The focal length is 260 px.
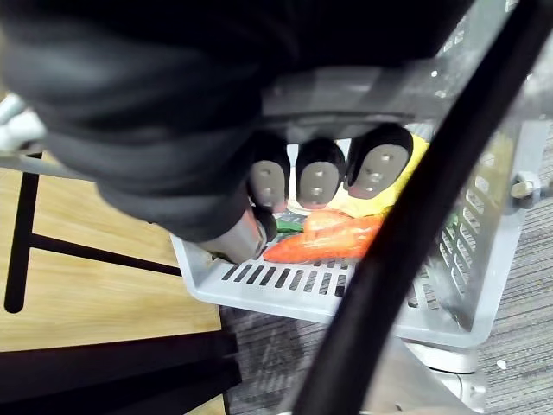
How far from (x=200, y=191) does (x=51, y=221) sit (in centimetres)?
46.0

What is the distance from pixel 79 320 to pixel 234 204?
448mm

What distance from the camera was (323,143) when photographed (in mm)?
90

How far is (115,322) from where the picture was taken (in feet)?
1.431

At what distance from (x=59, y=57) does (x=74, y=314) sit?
46.8 centimetres

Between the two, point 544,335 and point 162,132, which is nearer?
point 162,132

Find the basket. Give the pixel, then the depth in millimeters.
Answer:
[285, 280], 311 millimeters

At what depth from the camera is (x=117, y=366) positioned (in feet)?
1.359

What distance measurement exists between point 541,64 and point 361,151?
48 mm

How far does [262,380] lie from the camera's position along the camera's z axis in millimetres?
621

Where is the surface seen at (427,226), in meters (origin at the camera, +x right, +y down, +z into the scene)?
(0.031, 0.002, 0.052)

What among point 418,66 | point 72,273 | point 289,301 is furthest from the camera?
point 72,273

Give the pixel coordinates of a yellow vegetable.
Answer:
(384,194)

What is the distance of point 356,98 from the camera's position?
0.070 m

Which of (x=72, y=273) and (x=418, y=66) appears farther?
(x=72, y=273)

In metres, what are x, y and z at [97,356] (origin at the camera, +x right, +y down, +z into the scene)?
(-0.262, 0.211, 0.393)

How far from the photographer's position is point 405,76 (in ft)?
0.218

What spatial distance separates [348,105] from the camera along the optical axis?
0.071 m

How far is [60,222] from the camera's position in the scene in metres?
0.410
